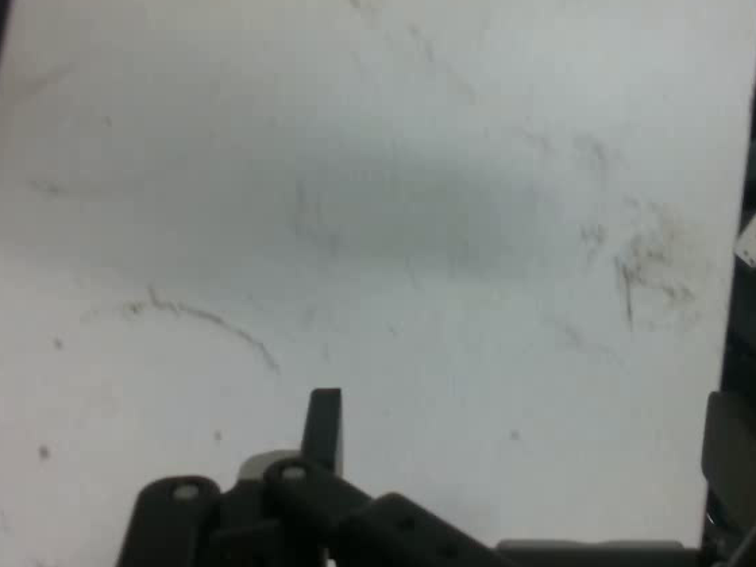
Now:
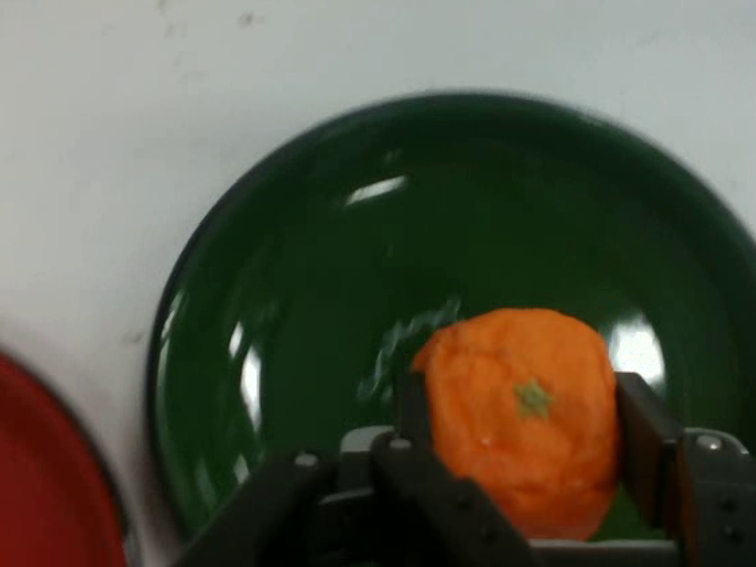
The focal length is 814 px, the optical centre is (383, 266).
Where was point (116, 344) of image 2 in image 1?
out of view
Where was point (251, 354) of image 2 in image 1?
out of view
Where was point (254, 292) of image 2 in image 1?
out of view
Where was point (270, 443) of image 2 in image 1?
out of view
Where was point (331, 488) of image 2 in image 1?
on the gripper
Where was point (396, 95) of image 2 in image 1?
out of view
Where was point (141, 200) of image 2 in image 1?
out of view
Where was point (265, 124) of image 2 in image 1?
out of view
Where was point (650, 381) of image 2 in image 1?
out of view
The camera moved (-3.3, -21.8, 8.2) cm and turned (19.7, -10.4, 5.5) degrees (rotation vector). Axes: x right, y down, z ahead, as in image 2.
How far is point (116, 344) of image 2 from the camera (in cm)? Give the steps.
Match in image 1: out of view, so can't triangulate
Estimated depth ≈ 32.6 cm
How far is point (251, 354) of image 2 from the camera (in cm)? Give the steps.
Match in image 1: out of view, so can't triangulate
Estimated depth ≈ 31.1 cm
